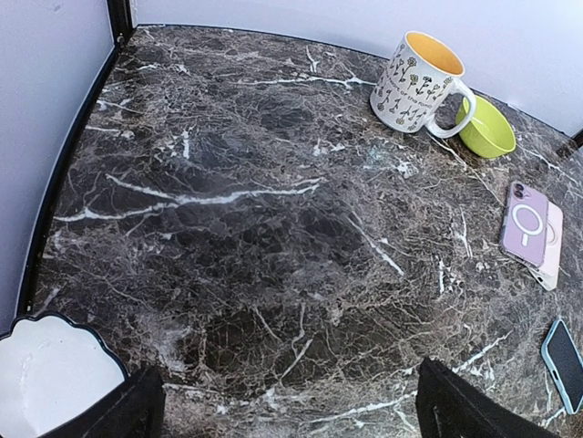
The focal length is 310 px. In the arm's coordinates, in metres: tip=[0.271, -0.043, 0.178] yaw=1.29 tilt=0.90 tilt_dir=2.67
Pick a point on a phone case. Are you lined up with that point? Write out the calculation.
Phone case: pixel (545, 274)
Going straight down, the gripper lands at: (243, 372)
Gap right in the picture ≈ 0.403 m
Gap up in the picture ≈ 0.083 m
Picture right, in the arm's axes = (cos(yaw), sin(yaw)) = (cos(1.29), sin(1.29)) = (0.277, 0.961)
Picture up, in the arm's axes = (-sin(yaw), cos(yaw)) = (-0.961, 0.277)
Move = gap right × picture right + gap up × picture up = 0.403 × (0.277, 0.961) + 0.083 × (-0.961, 0.277) = (0.032, 0.410) m
Goal = tip + move = (0.271, -0.043) + (0.032, 0.410) = (0.303, 0.367) m
Length of the move = √(0.032² + 0.410²) = 0.411 m
Lined up (within 0.02 m)? 0.411 ≥ 0.02, so no
